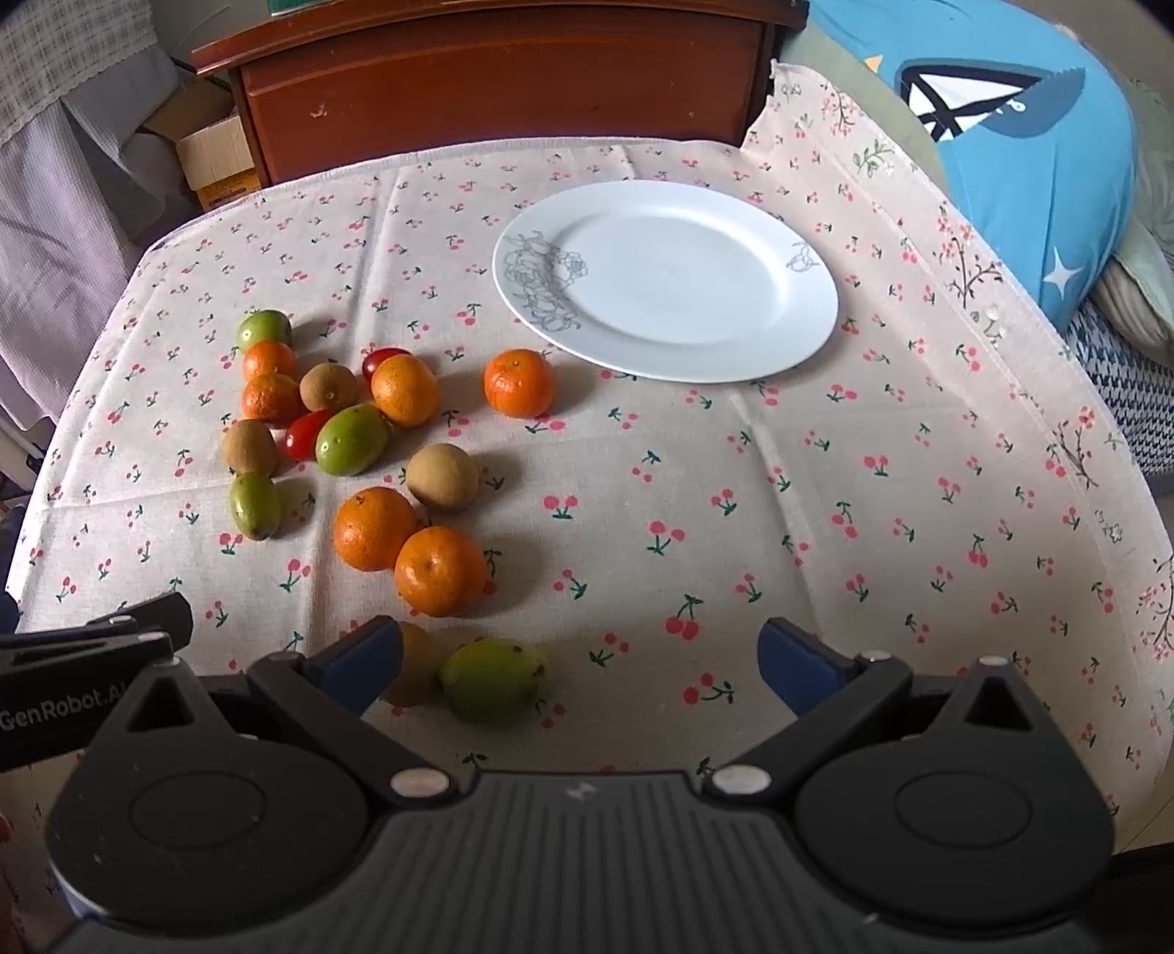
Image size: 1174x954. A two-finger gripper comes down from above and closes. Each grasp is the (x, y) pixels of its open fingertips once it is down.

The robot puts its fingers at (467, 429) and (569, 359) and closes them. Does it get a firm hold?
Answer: Yes

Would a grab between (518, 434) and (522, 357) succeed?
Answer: Yes

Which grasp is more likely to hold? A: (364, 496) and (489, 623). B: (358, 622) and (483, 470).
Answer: A

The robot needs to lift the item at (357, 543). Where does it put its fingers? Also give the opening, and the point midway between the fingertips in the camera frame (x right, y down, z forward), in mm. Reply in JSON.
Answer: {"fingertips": [[329, 535], [514, 569]], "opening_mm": 79, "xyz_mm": [-63, 22, 203]}

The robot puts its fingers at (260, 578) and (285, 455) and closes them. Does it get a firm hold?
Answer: No

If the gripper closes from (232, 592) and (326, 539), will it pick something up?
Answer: No

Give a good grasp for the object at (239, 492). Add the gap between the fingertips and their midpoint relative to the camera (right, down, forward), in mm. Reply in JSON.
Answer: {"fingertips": [[227, 550], [299, 476]], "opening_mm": 47, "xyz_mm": [-140, 8, 212]}

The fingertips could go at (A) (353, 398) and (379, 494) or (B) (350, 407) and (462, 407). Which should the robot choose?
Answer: B

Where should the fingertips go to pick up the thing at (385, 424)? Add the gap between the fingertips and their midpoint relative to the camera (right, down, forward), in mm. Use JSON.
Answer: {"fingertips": [[362, 398], [405, 451]], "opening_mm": 42, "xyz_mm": [-89, -32, 235]}

